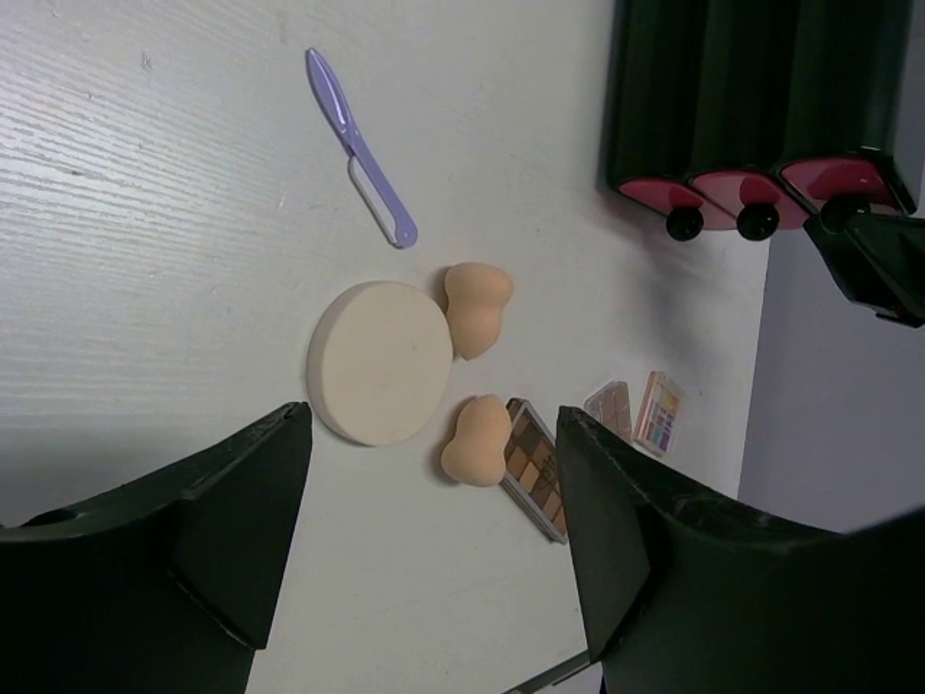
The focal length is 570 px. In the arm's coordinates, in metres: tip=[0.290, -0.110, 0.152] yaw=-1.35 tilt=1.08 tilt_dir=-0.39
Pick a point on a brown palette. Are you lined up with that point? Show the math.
Brown palette: pixel (531, 477)
Where the gripper would land, going straight down: (204, 374)
Offset right in the image ≈ 0.230 m
Offset up in the image ≈ -0.095 m
Image right, in the arm's axes = (cos(yaw), sin(yaw)) = (cos(-1.35), sin(-1.35)) = (0.219, -0.976)
Image up, in the arm's axes = (-sin(yaw), cos(yaw)) = (0.976, 0.219)
Move = offset right × image right + offset up × image up = 0.230 × (0.219, -0.976) + (-0.095) × (0.976, 0.219) = (-0.042, -0.245) m
Goal = tip + move = (0.290, -0.110) + (-0.042, -0.245) = (0.248, -0.355) m
Length of the move = √((-0.042)² + (-0.245)²) = 0.249 m
Lined up (within 0.02 m)? 0.249 ≥ 0.02, so no
